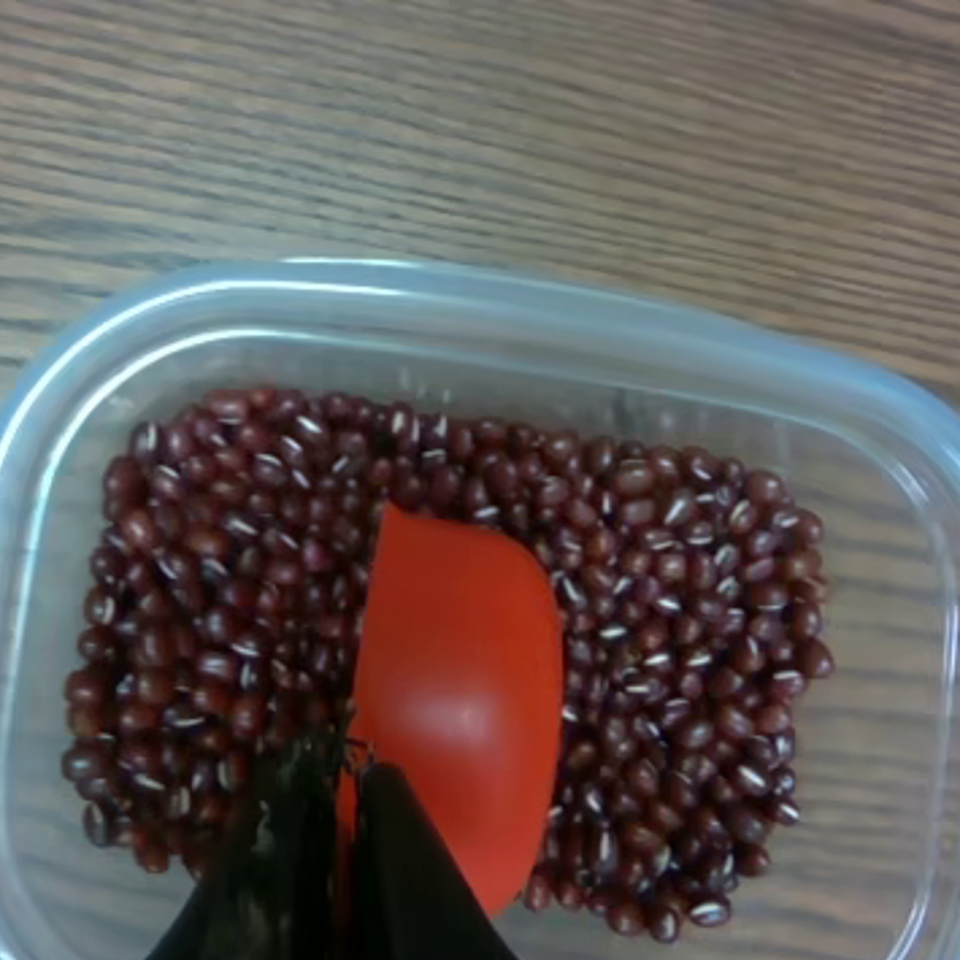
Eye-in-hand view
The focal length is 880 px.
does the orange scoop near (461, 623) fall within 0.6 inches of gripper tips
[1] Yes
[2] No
2
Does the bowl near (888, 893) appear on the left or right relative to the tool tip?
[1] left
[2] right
2
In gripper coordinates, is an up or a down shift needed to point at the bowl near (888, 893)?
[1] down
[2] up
1
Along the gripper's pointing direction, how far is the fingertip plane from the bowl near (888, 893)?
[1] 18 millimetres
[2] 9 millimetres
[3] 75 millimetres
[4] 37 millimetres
3
